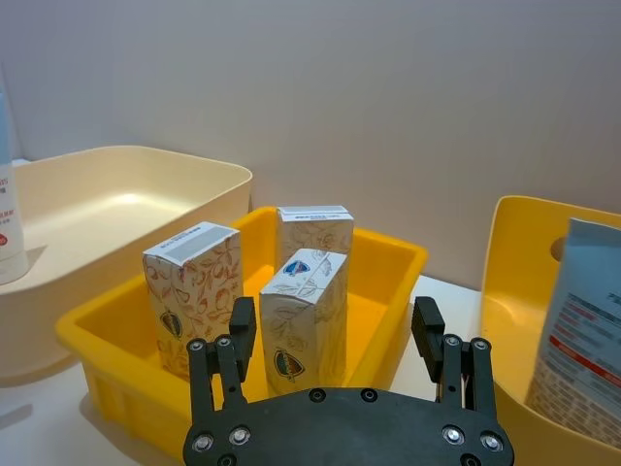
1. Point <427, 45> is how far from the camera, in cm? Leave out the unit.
36.7
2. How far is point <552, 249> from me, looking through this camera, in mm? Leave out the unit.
375
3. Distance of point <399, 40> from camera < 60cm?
Yes
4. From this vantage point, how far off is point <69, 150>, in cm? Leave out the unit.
66.7
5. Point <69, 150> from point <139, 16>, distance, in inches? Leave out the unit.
11.7
